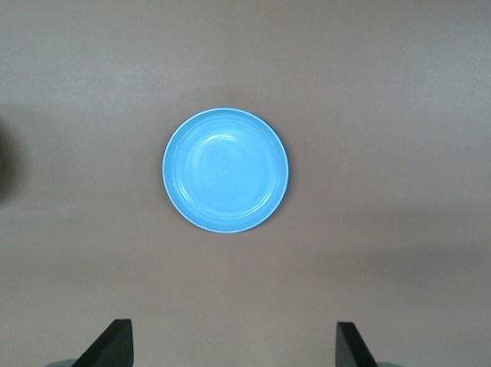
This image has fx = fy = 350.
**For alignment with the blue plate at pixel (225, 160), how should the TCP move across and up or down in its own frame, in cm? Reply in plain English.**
The in-plane displacement from the gripper axis to the blue plate at pixel (225, 160) amounts to 4.2 centimeters to the left and 8.1 centimeters up.

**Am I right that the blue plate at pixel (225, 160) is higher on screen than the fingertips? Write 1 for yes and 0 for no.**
1.

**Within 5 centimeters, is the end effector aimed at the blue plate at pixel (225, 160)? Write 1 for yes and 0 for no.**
0

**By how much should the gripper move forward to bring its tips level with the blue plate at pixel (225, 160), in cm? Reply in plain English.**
To be level with the blue plate at pixel (225, 160), the gripper must still advance 40.9 centimeters.

